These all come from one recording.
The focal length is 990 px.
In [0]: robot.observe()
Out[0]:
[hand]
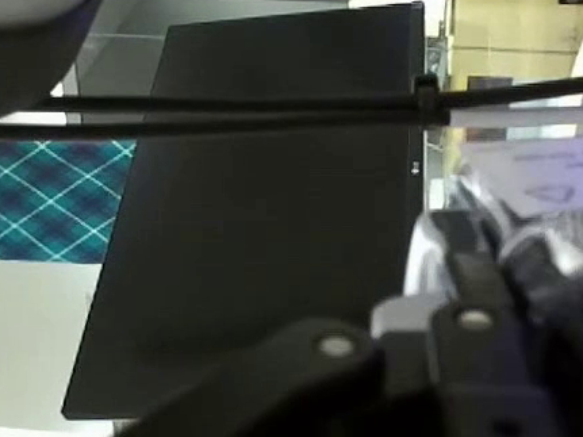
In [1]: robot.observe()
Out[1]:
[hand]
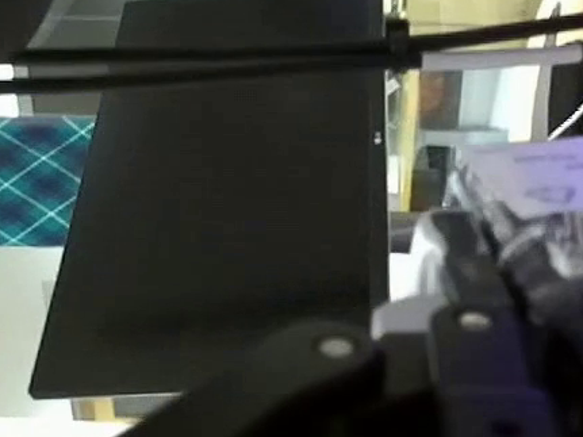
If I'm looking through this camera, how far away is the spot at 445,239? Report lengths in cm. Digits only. 16.0
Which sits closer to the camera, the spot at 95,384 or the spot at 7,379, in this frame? spot at 95,384
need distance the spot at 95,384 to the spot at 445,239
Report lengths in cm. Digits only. 90.4
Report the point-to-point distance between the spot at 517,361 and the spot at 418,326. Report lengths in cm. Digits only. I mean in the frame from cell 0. 2.1
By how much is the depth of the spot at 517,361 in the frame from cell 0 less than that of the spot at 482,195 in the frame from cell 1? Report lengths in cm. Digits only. 5.0
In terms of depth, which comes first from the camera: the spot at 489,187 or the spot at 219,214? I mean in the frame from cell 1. spot at 489,187
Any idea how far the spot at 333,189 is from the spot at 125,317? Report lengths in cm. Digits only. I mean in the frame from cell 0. 27.5
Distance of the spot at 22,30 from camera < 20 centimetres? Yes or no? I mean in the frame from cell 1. no
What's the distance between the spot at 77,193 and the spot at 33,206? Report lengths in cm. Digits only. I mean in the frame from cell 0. 11.5
